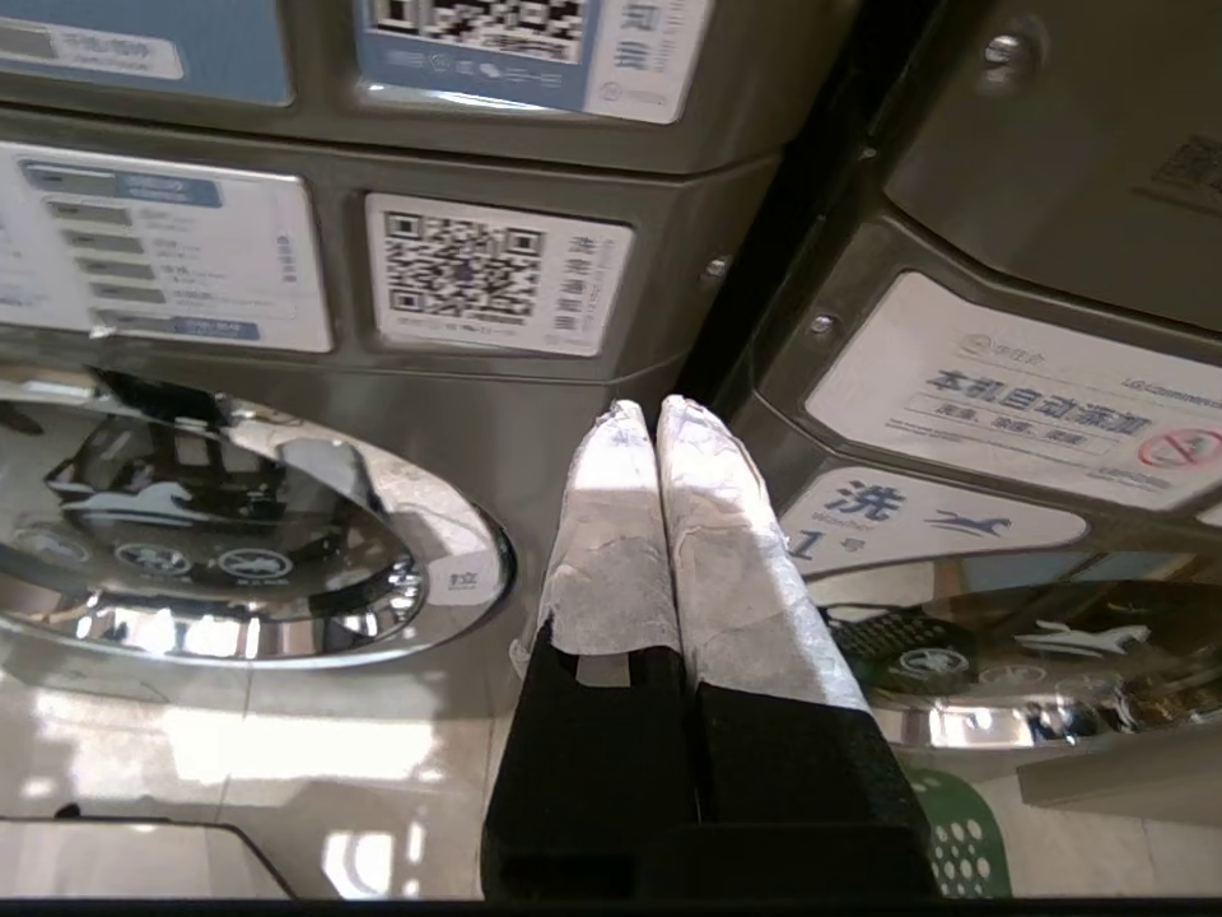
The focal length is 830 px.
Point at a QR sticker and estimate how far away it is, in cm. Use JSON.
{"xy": [494, 278], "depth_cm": 34.0}
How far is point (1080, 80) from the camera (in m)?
0.24
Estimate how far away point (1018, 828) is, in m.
1.28
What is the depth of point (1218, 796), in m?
1.09
